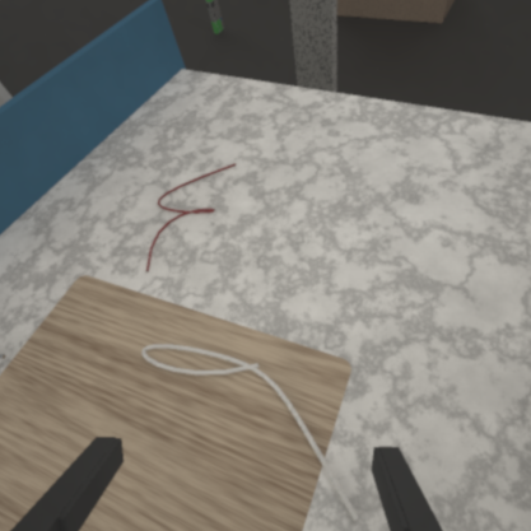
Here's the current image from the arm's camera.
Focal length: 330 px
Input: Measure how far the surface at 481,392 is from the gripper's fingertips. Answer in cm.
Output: 35.3
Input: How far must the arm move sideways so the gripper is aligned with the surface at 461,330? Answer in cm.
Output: right 22.5
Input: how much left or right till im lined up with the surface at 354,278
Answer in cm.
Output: right 10.4
